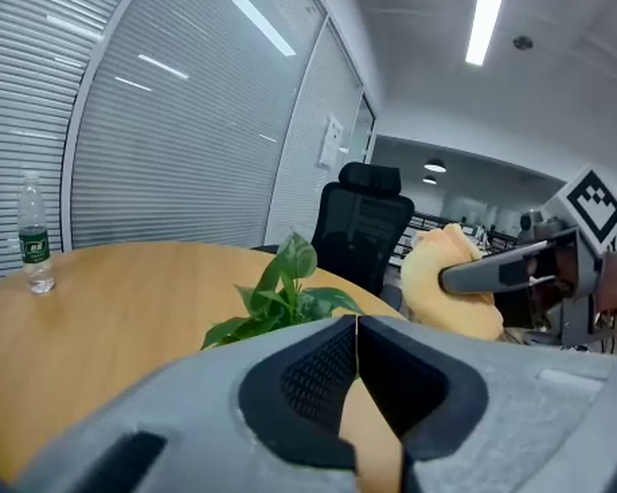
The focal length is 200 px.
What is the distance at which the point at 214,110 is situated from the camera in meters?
0.833

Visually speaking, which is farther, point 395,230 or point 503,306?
point 395,230

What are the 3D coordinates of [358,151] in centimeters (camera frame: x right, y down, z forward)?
(68.2, -138.3, 265.6)

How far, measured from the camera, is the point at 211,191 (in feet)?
3.349

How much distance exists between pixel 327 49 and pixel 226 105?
110.8cm

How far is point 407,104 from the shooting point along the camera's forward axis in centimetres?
252.6

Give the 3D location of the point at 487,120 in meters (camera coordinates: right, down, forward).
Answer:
(2.648, -1.906, 1.934)

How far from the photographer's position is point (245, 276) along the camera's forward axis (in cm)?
63.5

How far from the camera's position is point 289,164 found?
1450 millimetres

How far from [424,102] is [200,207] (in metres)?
3.431

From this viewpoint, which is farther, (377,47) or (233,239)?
(377,47)

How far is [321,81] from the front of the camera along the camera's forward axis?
4.424ft

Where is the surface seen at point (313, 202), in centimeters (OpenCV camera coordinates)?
(4.4, -42.8, 194.5)

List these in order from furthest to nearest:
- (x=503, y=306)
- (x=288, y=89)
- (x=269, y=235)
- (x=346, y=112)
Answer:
(x=346, y=112), (x=269, y=235), (x=288, y=89), (x=503, y=306)

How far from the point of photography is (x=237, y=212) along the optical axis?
4.003 feet

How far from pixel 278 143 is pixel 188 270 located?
104.6cm

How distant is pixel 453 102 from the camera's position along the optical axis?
7.026ft

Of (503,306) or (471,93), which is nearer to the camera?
(503,306)

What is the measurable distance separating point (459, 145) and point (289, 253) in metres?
3.388

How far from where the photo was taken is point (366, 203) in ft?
3.361

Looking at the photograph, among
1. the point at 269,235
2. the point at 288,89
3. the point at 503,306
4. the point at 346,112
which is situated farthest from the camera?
the point at 346,112

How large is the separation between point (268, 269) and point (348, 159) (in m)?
2.532

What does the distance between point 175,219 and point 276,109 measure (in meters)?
0.871
